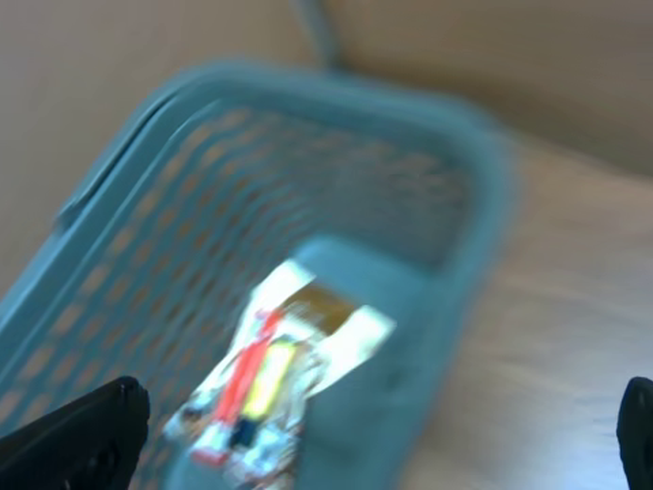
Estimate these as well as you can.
**Question:** Where does the basket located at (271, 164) sit laterally compared with the fingertips? A rough figure will do. Tell me briefly.
**Answer:** Roughly 10 cm to the left for the basket.

**Question:** how far in front of the tool tip is the basket, along the approach
A rough figure will do. Answer in a sentence.
**Answer:** That'd be 35 cm.

